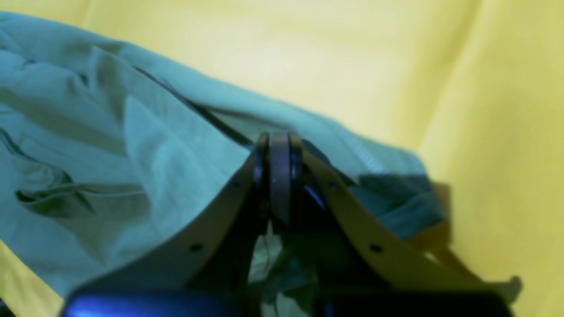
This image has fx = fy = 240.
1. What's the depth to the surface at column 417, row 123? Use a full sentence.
Along the camera's viewing axis, the surface at column 417, row 123 is 13.3 cm out.
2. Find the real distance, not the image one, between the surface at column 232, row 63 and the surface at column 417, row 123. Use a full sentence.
The Euclidean distance from the surface at column 232, row 63 to the surface at column 417, row 123 measures 11.5 cm.
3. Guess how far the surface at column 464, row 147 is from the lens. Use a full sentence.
Along the camera's viewing axis, the surface at column 464, row 147 is 13.0 cm out.
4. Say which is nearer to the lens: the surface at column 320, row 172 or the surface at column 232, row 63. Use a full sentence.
The surface at column 320, row 172 and the surface at column 232, row 63 differ in depth, and the closer of them is the surface at column 320, row 172.
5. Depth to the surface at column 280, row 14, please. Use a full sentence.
The depth at the surface at column 280, row 14 is 14.7 cm.
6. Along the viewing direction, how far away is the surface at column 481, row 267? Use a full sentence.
The z-distance from the camera to the surface at column 481, row 267 is 12.7 cm.
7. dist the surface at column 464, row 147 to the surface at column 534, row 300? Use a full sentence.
The actual distance between the surface at column 464, row 147 and the surface at column 534, row 300 is close to 8.7 cm.
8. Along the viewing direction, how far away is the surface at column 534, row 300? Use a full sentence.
The depth of the surface at column 534, row 300 is 12.3 cm.
